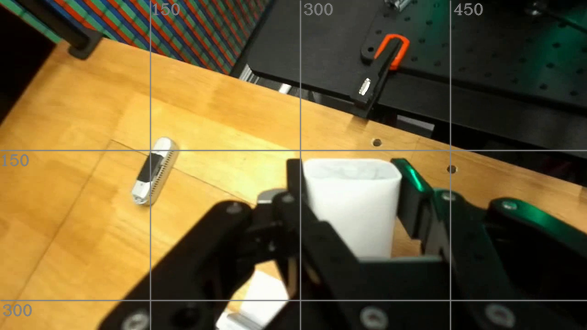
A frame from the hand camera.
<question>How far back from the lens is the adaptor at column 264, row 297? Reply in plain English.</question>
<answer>Depth: 35.2cm.</answer>
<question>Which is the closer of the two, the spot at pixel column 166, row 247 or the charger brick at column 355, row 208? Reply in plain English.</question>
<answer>The charger brick at column 355, row 208 is nearer the lens.</answer>
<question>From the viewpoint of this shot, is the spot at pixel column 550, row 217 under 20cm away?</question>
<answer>Yes.</answer>
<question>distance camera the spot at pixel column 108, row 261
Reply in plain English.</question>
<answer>Somewhere near 41.7cm.</answer>
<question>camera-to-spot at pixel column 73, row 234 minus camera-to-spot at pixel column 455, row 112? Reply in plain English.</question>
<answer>8.3cm, approximately.</answer>
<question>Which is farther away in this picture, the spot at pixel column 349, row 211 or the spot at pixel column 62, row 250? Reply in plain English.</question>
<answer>The spot at pixel column 62, row 250 lies farther out.</answer>
